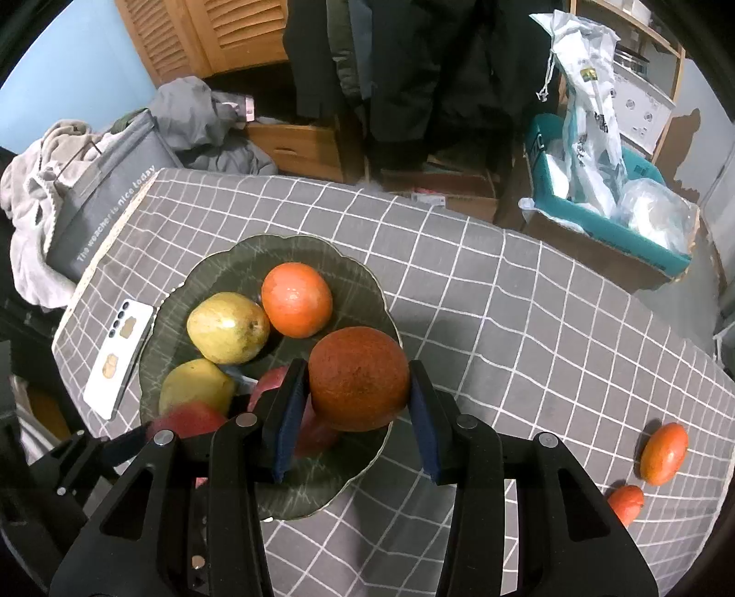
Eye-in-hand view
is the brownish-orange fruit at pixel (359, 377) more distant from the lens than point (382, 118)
No.
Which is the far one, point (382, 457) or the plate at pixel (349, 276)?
The plate at pixel (349, 276).
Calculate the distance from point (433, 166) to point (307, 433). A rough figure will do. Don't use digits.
Seventy-three centimetres.
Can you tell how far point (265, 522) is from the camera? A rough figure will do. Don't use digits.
Seventeen centimetres.
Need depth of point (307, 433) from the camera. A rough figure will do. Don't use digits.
Fifteen centimetres.
